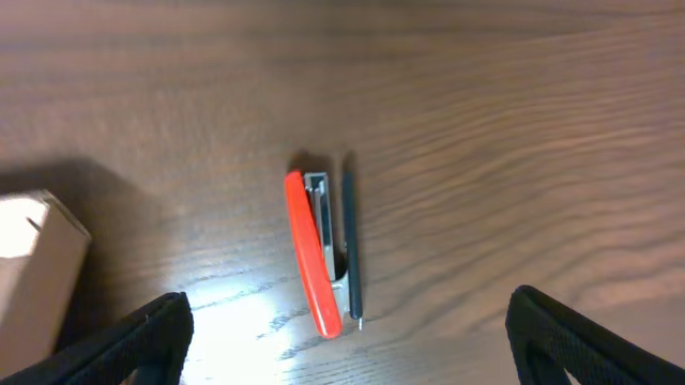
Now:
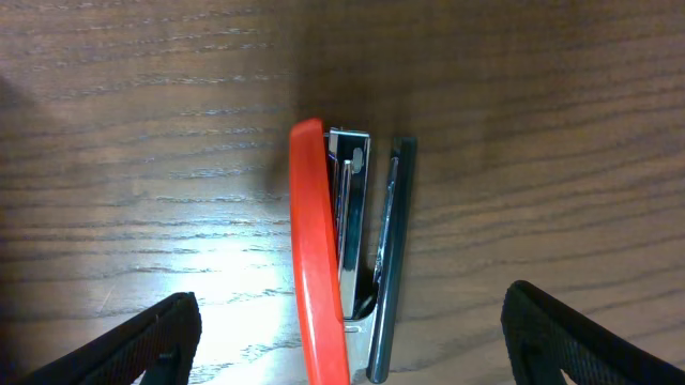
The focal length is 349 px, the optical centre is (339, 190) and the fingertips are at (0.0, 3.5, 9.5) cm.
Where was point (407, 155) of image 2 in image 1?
[349, 180]
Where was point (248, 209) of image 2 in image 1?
[264, 229]
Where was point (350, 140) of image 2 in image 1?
[316, 179]
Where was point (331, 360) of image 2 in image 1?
[327, 308]
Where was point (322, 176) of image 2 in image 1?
[304, 200]
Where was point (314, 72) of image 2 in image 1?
[291, 145]
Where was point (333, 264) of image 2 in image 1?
[319, 248]
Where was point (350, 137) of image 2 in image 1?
[316, 177]
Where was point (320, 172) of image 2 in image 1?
[303, 198]
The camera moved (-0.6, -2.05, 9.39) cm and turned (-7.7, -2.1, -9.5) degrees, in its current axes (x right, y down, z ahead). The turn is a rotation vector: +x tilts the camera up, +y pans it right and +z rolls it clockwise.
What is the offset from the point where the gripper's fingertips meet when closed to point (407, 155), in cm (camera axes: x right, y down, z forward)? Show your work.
Match in image 1: (349, 180)
Lens distortion: small
With the camera's turn undone = (349, 180) rotated by (7.7, 2.1, 9.5) degrees = (367, 136)
Shift in x = 367 - 407 = -40 px
Pixels from centre = 367 - 339 = 28 px
Depth = (focal length × move right - pixels from centre × move ahead) / shift = (349 × (-0.6) - 28 × 9.39) / (-40) = (-209.4 - 262.92) / (-40) = -472.32 / (-40) = 11.8 cm
Right of the camera = (x - centre x) × depth / focal length = (407 - 339) × 11.8 / 349 = 2.3 cm
Down from the camera = (y - centre y) × depth / focal length = (155 - 190) × 11.8 / 349 = -1.2 cm
From the fingertips = (right, down, depth) - fingertips = (2.3, -1.2, 11.8) - (0.0, 3.5, 9.5) = (2.3, -4.7, 2.3) cm
Is that point where the fingertips would close? no
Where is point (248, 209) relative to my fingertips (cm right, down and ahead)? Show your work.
Match in image 1: (264, 229)
Lens distortion: small
With the camera's turn undone = (264, 229) rotated by (7.7, 2.1, 9.5) degrees = (276, 170)
Shift in y = 170 - 209 = -39 px
Pixels from centre = 170 - 190 = -20 px
Depth = (focal length × move down - pixels from centre × move ahead) / shift = (349 × (-2.05) - (-20) × 9.39) / (-39) = (-715.45 - (-187.8)) / (-39) = -527.65 / (-39) = 13.5 cm
Right of the camera = (x - centre x) × depth / focal length = (248 - 339) × 13.5 / 349 = -3.5 cm
Down from the camera = (y - centre y) × depth / focal length = (209 - 190) × 13.5 / 349 = 0.7 cm
From the fingertips = (right, down, depth) - fingertips = (-3.5, 0.7, 13.5) - (0.0, 3.5, 9.5) = (-3.5, -2.8, 4.0) cm
Is that point where the fingertips would close? no
